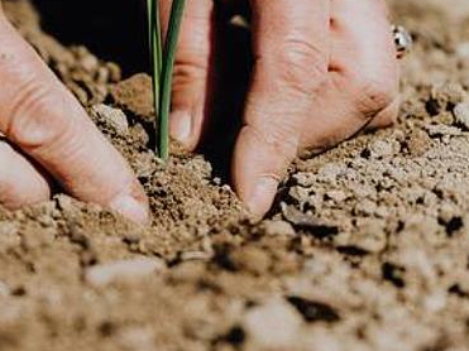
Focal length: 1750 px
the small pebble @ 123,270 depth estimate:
46.9 cm.
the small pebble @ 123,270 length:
2.1 cm.
